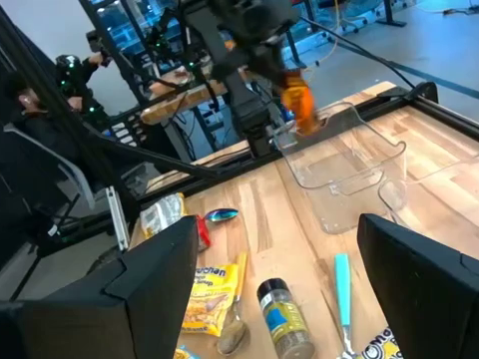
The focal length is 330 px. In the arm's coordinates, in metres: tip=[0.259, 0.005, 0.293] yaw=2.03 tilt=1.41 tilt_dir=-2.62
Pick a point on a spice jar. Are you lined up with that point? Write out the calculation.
Spice jar: at (281, 313)
Going straight down, the gripper lands: below the image
Offset right in the image: about -0.088 m
Offset up in the image: about 0.171 m
Image right, in the arm's axes = (cos(yaw), sin(yaw)) = (cos(2.03), sin(2.03)) = (-0.443, 0.896)
Image up, in the arm's axes = (-sin(yaw), cos(yaw)) = (-0.896, -0.443)
Move = offset right * image right + offset up * image up = -0.088 * (-0.443, 0.896) + 0.171 * (-0.896, -0.443) = (-0.114, -0.155) m
Goal = tip + move = (0.259, 0.005) + (-0.114, -0.155) = (0.145, -0.150) m
Length of the move = sqrt((-0.114)^2 + (-0.155)^2) = 0.192 m
Lined up (within 0.02 m)? 0.192 >= 0.02, so no
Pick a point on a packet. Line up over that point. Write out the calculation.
Packet: at (215, 278)
Going straight down, the gripper lands: below the image
Offset right in the image: about -0.193 m
Offset up in the image: about 0.268 m
Image right, in the arm's axes = (cos(yaw), sin(yaw)) = (cos(2.03), sin(2.03)) = (-0.443, 0.896)
Image up, in the arm's axes = (-sin(yaw), cos(yaw)) = (-0.896, -0.443)
Move = offset right * image right + offset up * image up = -0.193 * (-0.443, 0.896) + 0.268 * (-0.896, -0.443) = (-0.155, -0.292) m
Goal = tip + move = (0.259, 0.005) + (-0.155, -0.292) = (0.104, -0.287) m
Length of the move = sqrt((-0.155)^2 + (-0.292)^2) = 0.331 m
Lined up before moving (within 0.02 m)? 0.331 >= 0.02, so no
